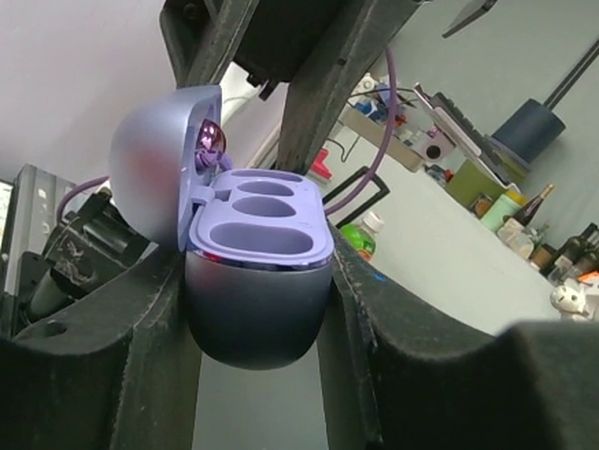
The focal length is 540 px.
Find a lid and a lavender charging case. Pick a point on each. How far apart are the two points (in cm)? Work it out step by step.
Lid: at (372, 220), depth: about 79.9 cm
Lavender charging case: at (250, 227), depth: about 9.8 cm
Gap across the image: about 17.7 cm
Depth gap = 79.9 - 9.8 = 70.1 cm
Total distance = sqrt(gap across the image^2 + depth gap^2) = sqrt(17.7^2 + 70.1^2) = 72.3 cm
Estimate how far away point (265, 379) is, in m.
0.684
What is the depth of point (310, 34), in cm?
21.3
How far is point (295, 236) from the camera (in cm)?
9.7
